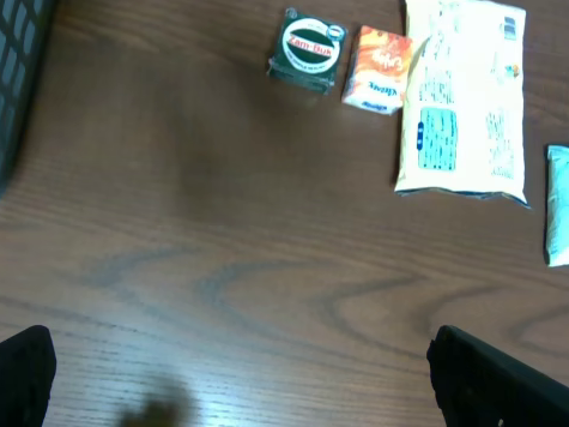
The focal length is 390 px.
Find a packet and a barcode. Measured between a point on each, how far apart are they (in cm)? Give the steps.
Packet: at (464, 104), depth ≈ 36.2 cm
Barcode: at (512, 30), depth ≈ 37.7 cm
Gap across the image ≈ 9.6 cm
Depth gap = 37.7 - 36.2 = 1.5 cm
Distance = sqrt(gap across the image^2 + depth gap^2) = sqrt(9.6^2 + 1.5^2) = 9.7 cm
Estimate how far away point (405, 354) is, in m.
0.360
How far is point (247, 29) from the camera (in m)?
0.384
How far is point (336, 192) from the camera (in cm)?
37.3
